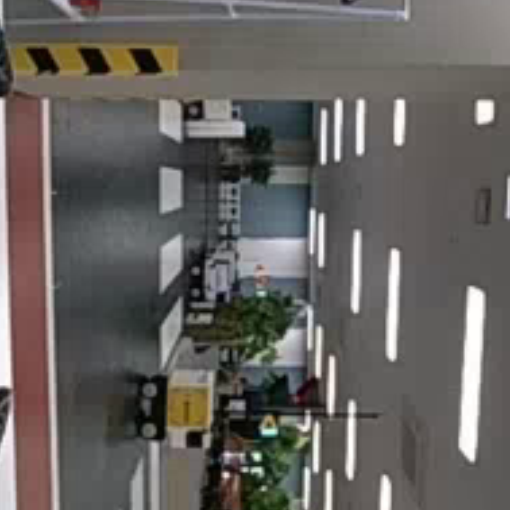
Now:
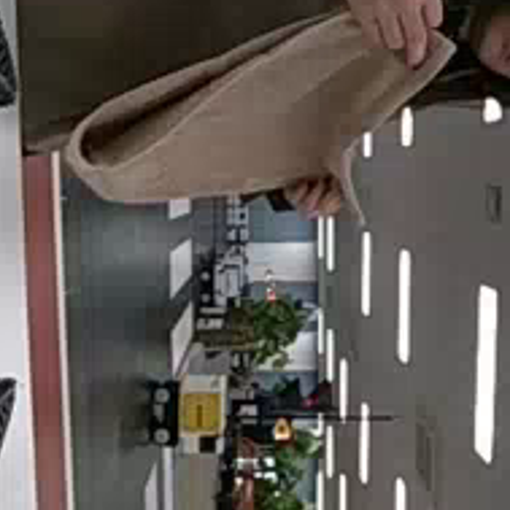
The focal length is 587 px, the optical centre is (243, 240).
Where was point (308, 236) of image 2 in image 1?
[300, 232]
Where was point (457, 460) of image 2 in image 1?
[442, 458]
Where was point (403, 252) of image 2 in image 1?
[393, 251]
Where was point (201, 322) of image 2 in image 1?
[190, 317]
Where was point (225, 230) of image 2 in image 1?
[216, 225]
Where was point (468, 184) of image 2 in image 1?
[458, 185]
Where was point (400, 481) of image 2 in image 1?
[386, 478]
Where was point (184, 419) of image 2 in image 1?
[172, 414]
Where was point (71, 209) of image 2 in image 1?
[61, 203]
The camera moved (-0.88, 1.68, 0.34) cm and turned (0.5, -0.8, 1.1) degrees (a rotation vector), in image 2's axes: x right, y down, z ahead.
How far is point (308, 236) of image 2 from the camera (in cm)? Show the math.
Same point in image 1: (300, 232)
Lens distortion: small
Corrected for the turn = (300, 232) rotated by (-0.5, 0.8, -1.1) degrees = (308, 236)
Parallax in x = 308 - 308 = 0 px, too small to triangulate
Depth by eye ≈ 1187.6 cm
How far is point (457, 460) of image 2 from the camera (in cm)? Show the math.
Same point in image 1: (442, 458)
Lens distortion: small
Corrected for the turn = (442, 458) rotated by (-0.5, 0.8, -1.1) degrees = (456, 461)
Parallax in x = 456 - 457 = -1 px, too small to triangulate
Depth by eye ≈ 482.9 cm
